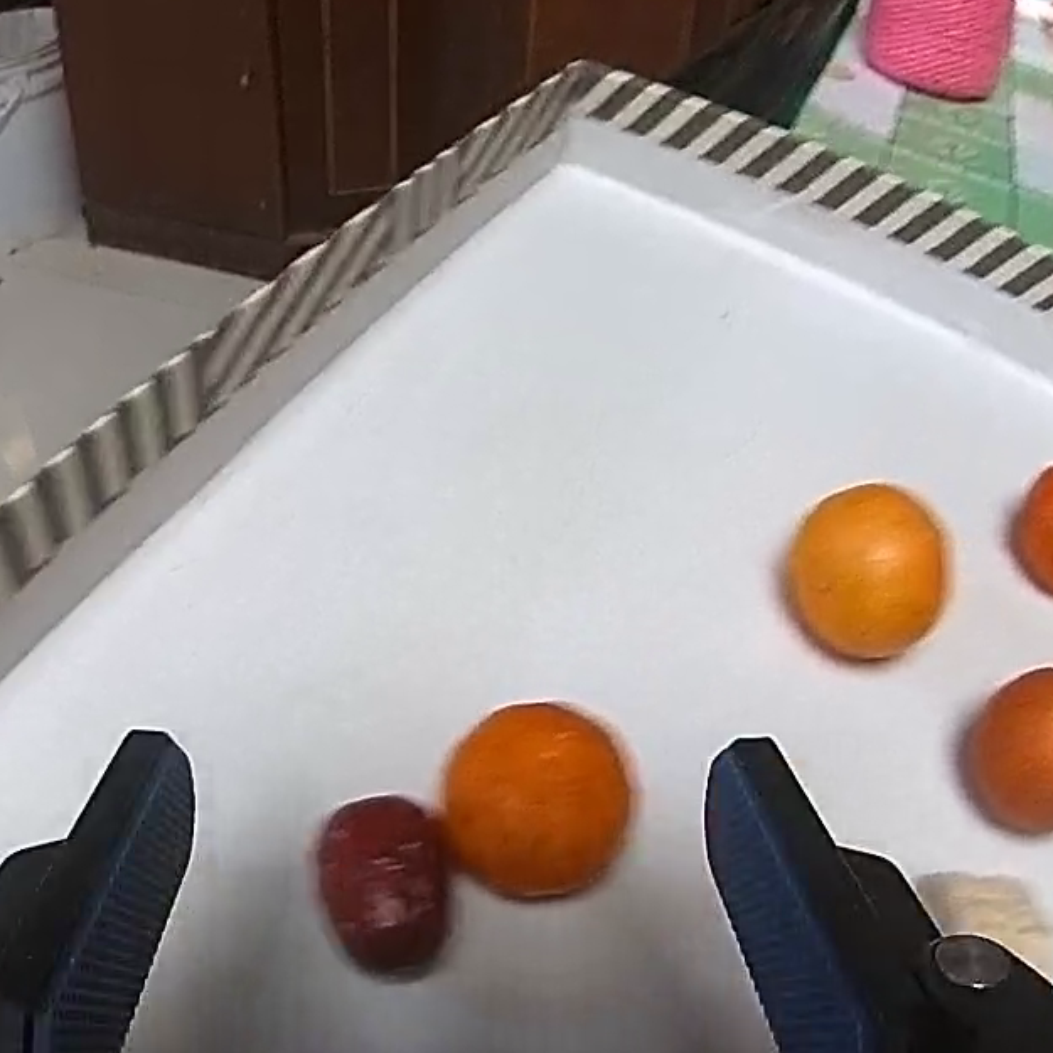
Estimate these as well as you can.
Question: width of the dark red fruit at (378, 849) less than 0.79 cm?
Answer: No

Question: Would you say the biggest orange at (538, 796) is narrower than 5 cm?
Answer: Yes

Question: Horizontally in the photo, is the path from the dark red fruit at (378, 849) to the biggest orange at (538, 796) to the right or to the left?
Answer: Right

